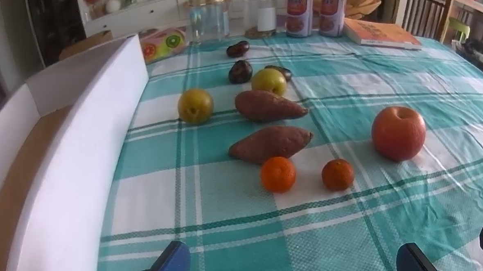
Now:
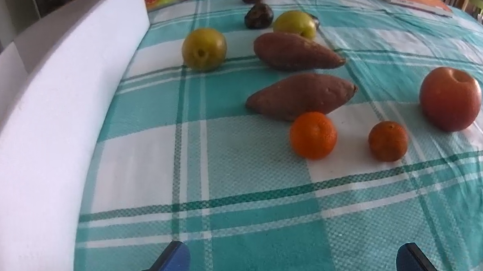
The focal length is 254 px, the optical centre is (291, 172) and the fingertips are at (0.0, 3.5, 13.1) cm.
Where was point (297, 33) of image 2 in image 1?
[269, 90]
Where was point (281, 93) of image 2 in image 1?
[253, 143]
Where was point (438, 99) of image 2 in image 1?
[384, 136]
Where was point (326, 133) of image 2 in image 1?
[286, 173]
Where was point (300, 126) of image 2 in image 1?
[267, 169]
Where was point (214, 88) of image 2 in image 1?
[204, 139]
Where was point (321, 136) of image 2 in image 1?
[282, 175]
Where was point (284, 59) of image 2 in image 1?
[258, 113]
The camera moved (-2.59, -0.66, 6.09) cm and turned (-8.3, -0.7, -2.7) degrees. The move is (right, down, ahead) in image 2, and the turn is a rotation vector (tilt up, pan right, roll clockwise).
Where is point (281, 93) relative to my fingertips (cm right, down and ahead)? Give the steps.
Match in image 1: (253, 143)
Lens distortion: small
Without the rotation = (253, 143) rotated by (8.3, 0.7, 2.7) degrees = (257, 103)
Parallax in x = 257 - 281 = -24 px
Pixels from centre = 257 - 291 = -34 px
Depth = (focal length * move right - pixels from centre * move ahead) / parallax = (254 * (-2.59) - (-34) * 6.09) / (-24) = (-657.86 - (-207.06)) / (-24) = -450.8 / (-24) = 18.8 cm
Right of the camera ~ -0.7 cm
Down from the camera ~ -6.0 cm
From the fingertips = (right, down, depth) - fingertips = (-0.7, -6.0, 18.8) - (0.0, 3.5, 13.1) = (-0.7, -9.5, 5.7) cm
Would the fingertips close on that exact spot? no
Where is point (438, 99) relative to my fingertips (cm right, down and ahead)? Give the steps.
Match in image 1: (384, 136)
Lens distortion: too large to triangulate
Estimated depth ~ 19.8 cm
Right of the camera ~ 13.6 cm
Down from the camera ~ -6.7 cm
From the fingertips = (right, down, depth) - fingertips = (13.6, -6.7, 19.8) - (0.0, 3.5, 13.1) = (13.6, -10.2, 6.7) cm
Would the fingertips close on that exact spot? no
